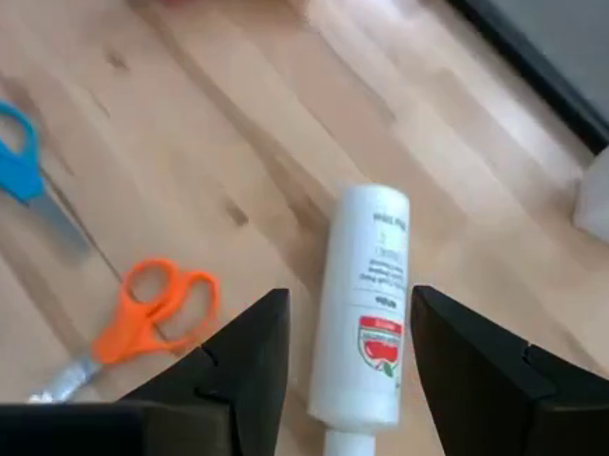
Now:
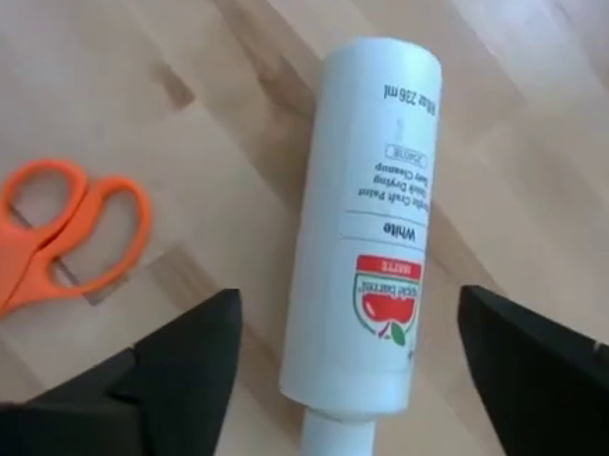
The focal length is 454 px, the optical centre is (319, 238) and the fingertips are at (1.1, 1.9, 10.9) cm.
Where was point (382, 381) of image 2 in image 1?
[379, 399]
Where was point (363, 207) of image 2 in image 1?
[363, 286]
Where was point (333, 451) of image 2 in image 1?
[346, 453]
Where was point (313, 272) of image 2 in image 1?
[331, 328]
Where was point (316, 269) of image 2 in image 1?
[333, 326]
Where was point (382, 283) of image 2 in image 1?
[376, 334]
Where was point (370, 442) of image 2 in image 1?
[372, 449]
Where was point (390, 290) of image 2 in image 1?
[381, 339]
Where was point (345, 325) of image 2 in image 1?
[353, 360]
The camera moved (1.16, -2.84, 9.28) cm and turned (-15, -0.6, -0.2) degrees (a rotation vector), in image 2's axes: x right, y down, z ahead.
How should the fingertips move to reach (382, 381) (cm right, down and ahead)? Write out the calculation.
Match in image 1: (379, 399)
Lens distortion: small
Corrected for the turn = (379, 399) rotated by (15, 0.6, 0.2) degrees = (380, 274)
Disparity in y = 274 - 381 = -107 px
Pixels from centre = 274 - 238 = 36 px
Depth = (focal length · move down - pixels from centre · move ahead) / disparity = (454 · (-2.84) - 36 · 9.28) / (-107) = (-1289.36 - 334.08) / (-107) = -1623.44 / (-107) = 15.2 cm
Right of the camera = (x - centre x) · depth / focal length = (382 - 319) · 15.2 / 454 = 2.1 cm
Down from the camera = (y - centre y) · depth / focal length = (381 - 238) · 15.2 / 454 = 4.8 cm
From the fingertips = (right, down, depth) - fingertips = (2.1, 4.8, 15.2) - (1.1, 1.9, 10.9) = (1.0, 2.9, 4.3) cm
Between the fingers? no
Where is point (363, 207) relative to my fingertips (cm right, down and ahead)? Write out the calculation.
Match in image 1: (363, 286)
Lens distortion: small
Corrected for the turn = (363, 286) rotated by (15, 0.6, 0.2) degrees = (368, 167)
Disparity in y = 167 - 207 = -40 px
Pixels from centre = 167 - 238 = -71 px
Depth = (focal length · move down - pixels from centre · move ahead) / disparity = (454 · (-2.84) - (-71) · 9.28) / (-40) = (-1289.36 - (-658.88)) / (-40) = -630.48 / (-40) = 15.8 cm
Right of the camera = (x - centre x) · depth / focal length = (363 - 319) · 15.8 / 454 = 1.5 cm
Down from the camera = (y - centre y) · depth / focal length = (207 - 238) · 15.8 / 454 = -1.1 cm
From the fingertips = (right, down, depth) - fingertips = (1.5, -1.1, 15.8) - (1.1, 1.9, 10.9) = (0.4, -3.0, 4.9) cm
Between the fingers? no
